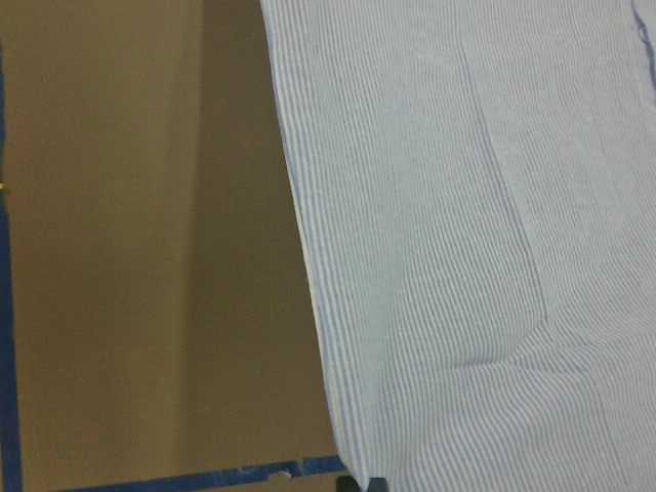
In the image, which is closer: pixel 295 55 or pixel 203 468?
pixel 295 55

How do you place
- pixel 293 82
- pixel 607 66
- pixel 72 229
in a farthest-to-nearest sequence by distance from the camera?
pixel 607 66 → pixel 72 229 → pixel 293 82

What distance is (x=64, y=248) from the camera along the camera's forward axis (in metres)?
0.254

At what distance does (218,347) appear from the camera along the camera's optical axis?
0.266 m

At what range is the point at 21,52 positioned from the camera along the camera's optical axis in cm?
25.3

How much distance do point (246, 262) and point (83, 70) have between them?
0.137 metres

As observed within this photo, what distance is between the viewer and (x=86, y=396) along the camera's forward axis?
10.00 inches

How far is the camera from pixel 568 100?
30.2 cm

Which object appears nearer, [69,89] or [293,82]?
[293,82]

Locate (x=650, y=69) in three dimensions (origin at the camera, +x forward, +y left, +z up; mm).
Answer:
(313, -213, 119)

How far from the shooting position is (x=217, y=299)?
0.876 ft

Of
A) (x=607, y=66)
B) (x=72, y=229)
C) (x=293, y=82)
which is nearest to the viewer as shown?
(x=293, y=82)

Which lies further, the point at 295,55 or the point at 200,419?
the point at 200,419

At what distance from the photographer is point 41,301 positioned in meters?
0.251

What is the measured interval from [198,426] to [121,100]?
184 millimetres

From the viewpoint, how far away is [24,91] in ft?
0.830

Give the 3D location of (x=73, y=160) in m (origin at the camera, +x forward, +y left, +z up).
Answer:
(0.256, 0.137, 0.048)

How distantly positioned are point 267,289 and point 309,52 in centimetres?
12.8

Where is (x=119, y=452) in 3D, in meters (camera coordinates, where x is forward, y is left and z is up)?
(0.256, 0.112, -0.110)

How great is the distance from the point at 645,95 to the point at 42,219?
37.5cm

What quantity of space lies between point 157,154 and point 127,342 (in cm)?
10.4

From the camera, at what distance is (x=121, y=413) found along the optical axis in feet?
0.842
